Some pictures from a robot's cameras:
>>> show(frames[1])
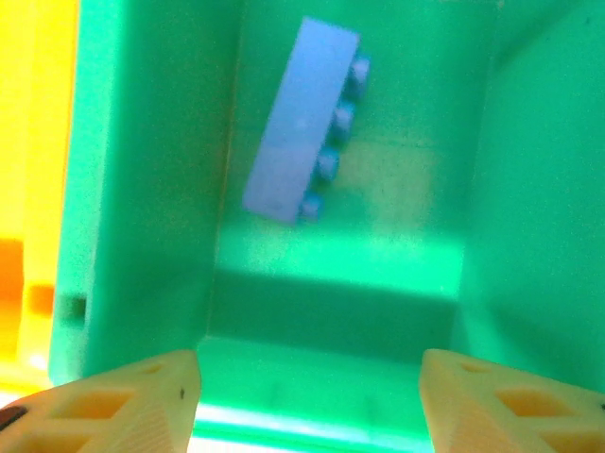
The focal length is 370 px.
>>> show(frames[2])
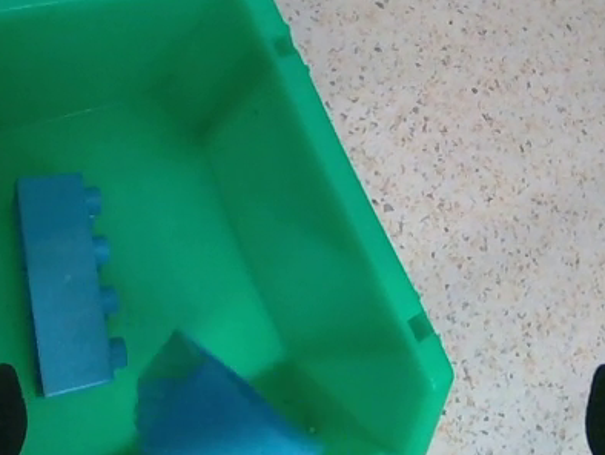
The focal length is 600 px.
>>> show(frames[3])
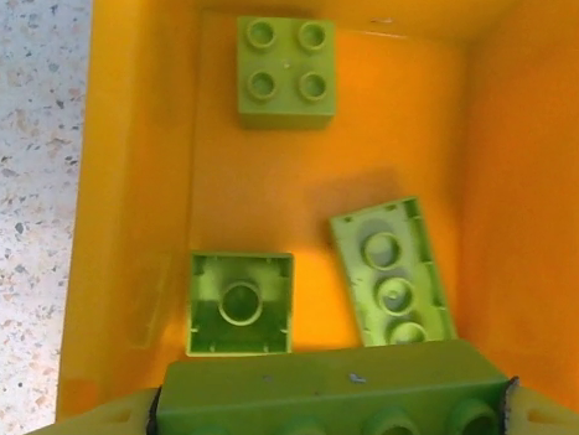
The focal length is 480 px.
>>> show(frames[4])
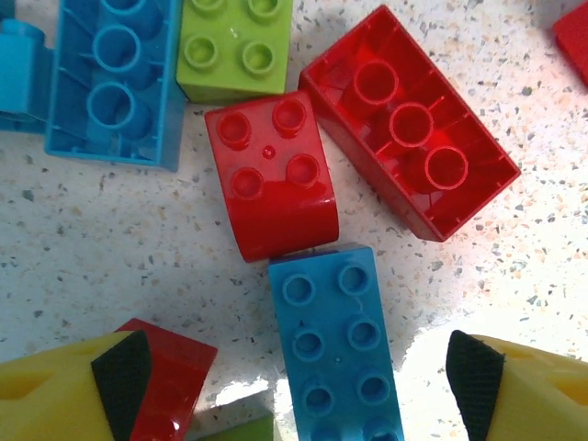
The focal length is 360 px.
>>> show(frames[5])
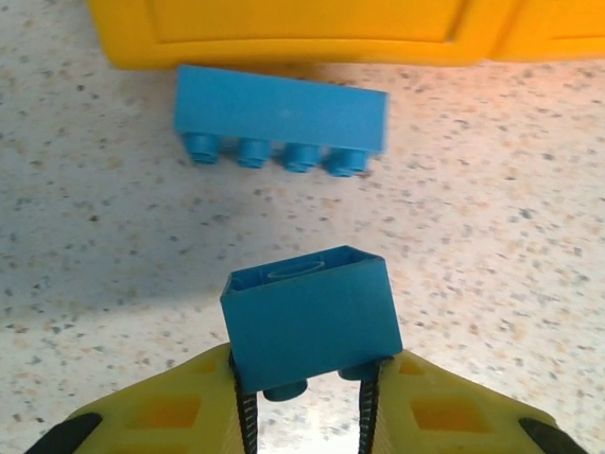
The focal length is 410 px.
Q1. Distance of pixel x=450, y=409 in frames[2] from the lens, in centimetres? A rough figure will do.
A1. 26

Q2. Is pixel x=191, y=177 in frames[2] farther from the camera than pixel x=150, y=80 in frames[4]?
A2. Yep.

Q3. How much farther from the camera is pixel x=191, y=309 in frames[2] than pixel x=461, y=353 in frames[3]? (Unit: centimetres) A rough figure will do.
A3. 13

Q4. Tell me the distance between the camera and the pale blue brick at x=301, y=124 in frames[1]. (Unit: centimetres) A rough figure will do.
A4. 12

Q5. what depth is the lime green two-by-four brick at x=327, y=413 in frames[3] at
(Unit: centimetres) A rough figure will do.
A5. 8

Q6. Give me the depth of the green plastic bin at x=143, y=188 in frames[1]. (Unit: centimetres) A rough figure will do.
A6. 9

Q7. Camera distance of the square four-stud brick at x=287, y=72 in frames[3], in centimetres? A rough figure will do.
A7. 16

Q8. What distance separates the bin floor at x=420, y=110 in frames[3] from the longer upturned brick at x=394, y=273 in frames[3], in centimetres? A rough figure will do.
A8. 6

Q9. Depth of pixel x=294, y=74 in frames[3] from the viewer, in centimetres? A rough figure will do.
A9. 16

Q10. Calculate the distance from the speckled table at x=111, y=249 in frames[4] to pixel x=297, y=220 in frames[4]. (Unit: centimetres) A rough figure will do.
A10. 7

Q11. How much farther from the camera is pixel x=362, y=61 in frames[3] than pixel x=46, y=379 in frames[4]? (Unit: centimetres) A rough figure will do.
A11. 11

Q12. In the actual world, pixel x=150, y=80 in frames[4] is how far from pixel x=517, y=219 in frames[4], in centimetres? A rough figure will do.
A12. 13

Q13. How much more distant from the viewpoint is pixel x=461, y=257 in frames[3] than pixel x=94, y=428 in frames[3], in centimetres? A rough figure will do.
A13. 10

